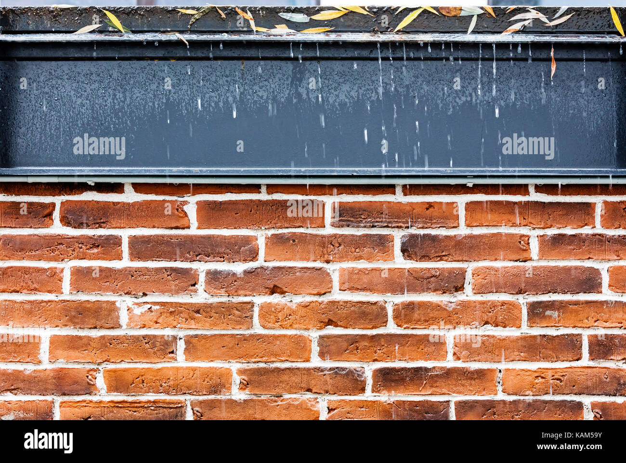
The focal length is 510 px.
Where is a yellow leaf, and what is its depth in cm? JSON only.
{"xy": [328, 15], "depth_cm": 81.6}
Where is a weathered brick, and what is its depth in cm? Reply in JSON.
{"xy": [169, 380], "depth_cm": 83.6}
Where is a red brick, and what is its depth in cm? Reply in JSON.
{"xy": [536, 280], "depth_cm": 83.3}
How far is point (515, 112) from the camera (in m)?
0.832
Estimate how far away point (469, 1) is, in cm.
84.4
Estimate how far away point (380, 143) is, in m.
0.832
